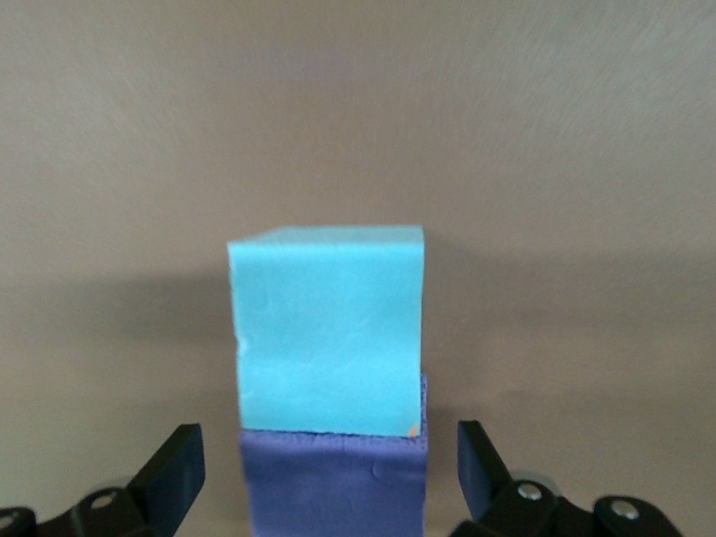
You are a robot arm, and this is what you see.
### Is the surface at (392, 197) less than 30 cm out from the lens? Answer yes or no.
Yes

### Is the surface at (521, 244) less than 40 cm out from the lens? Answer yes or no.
Yes

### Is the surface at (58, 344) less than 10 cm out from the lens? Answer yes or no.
No

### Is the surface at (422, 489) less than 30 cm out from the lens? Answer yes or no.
Yes

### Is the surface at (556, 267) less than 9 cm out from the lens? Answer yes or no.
No

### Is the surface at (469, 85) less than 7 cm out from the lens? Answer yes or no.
No

